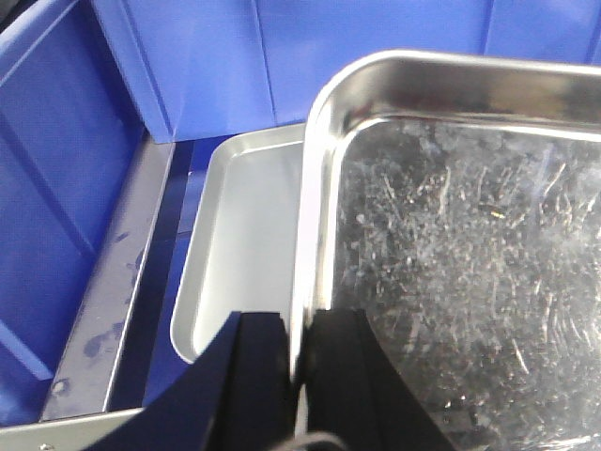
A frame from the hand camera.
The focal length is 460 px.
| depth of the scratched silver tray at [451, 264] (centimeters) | 16.7 |
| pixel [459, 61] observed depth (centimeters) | 15.8 |
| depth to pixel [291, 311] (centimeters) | 11.2 |
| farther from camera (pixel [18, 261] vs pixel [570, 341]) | pixel [18, 261] |
